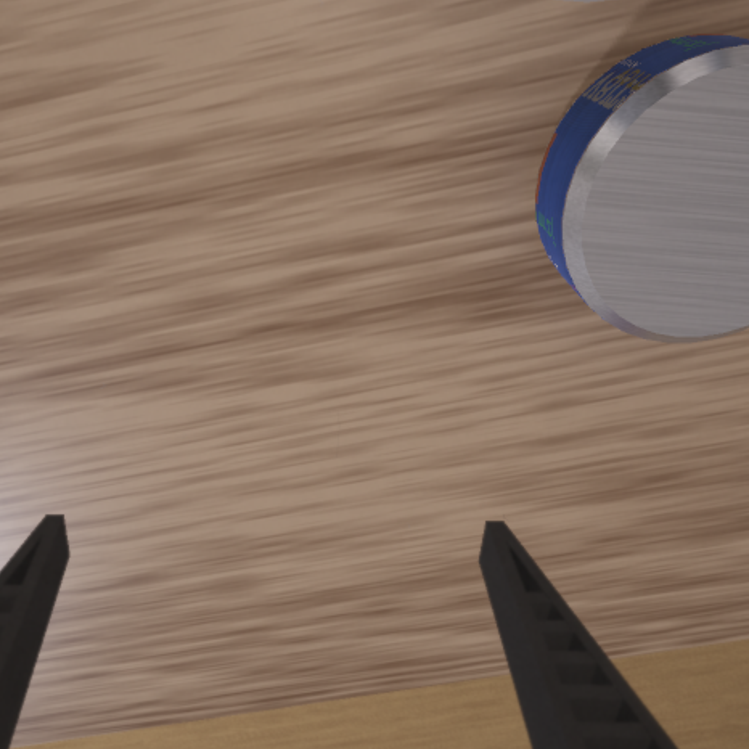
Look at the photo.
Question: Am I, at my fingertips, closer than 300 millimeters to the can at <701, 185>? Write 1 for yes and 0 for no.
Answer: 1

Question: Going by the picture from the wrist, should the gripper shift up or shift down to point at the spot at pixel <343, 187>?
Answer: up

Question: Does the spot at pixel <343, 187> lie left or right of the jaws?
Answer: right

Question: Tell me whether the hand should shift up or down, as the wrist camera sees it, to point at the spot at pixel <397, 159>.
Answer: up

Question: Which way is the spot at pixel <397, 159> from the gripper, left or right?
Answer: right

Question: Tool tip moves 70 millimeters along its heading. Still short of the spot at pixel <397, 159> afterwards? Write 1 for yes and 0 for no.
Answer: 1

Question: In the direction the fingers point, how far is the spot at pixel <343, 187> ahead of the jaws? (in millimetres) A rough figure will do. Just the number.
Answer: 146

